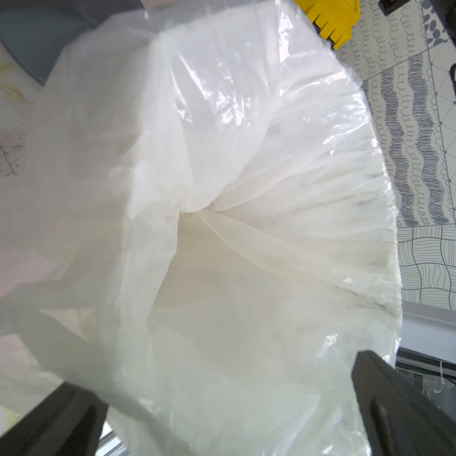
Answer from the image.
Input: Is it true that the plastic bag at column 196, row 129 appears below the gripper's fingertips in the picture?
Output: No.
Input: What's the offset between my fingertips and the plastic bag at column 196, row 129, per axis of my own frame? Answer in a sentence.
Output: Relative to the gripper's fingertips, the plastic bag is positioned 1.5cm left, 7.3cm up and 4.4cm forward.
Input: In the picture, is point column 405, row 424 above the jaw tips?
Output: No.
